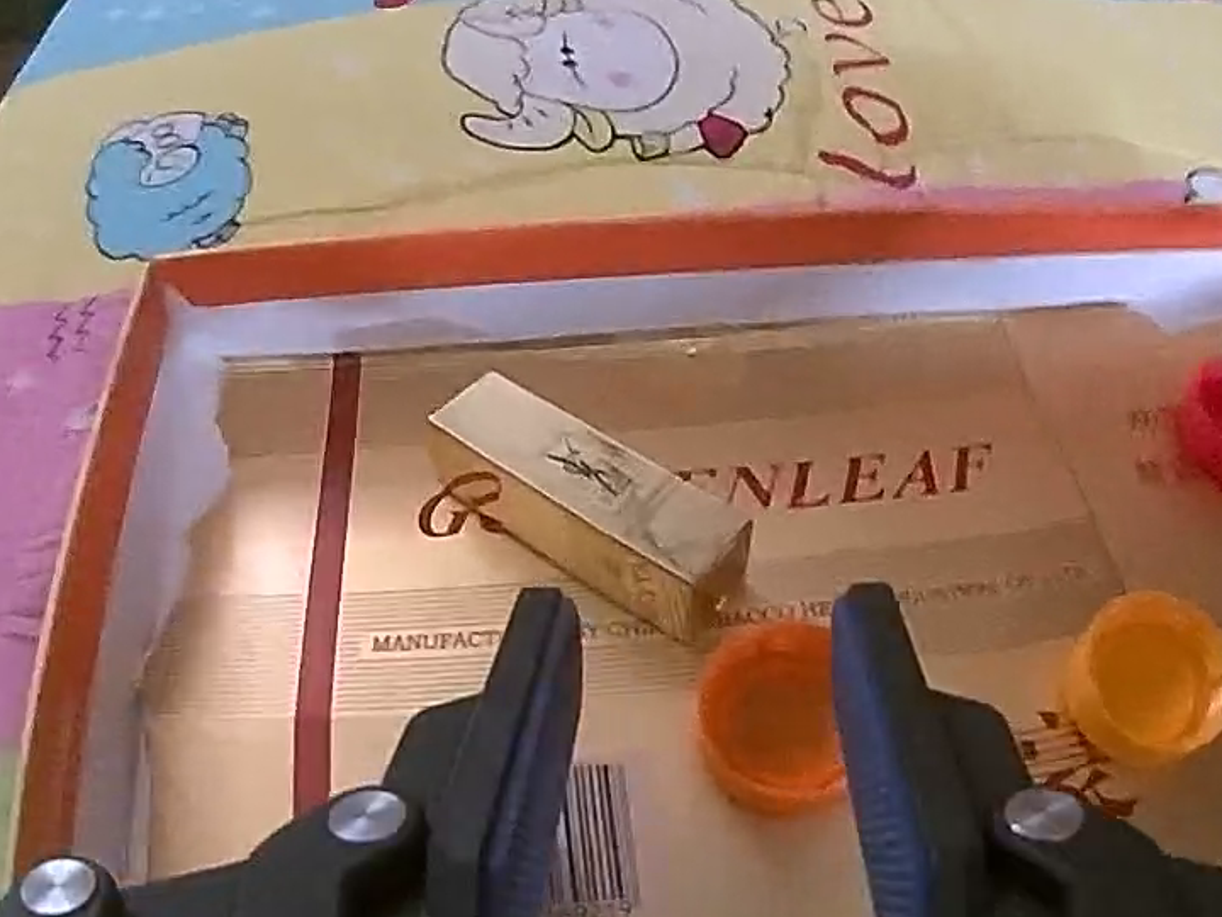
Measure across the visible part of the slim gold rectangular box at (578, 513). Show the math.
Actual size ≈ 2.4 cm
Endpoints: (552, 561), (618, 442)
Size in the image = √((618 − 552)² + (561 − 442)²) = 136 px
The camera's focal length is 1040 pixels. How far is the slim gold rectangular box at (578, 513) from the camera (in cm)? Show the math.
Depth = focal length × actual size / size in the image = 1040 × 2.4 / 136 = 18.4 cm
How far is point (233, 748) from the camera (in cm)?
15.2
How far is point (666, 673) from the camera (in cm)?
17.0
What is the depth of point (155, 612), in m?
0.167
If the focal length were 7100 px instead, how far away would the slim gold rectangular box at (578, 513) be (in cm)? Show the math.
Depth = focal length × actual size / size in the image = 7100 × 2.4 / 136 = 125.3 cm
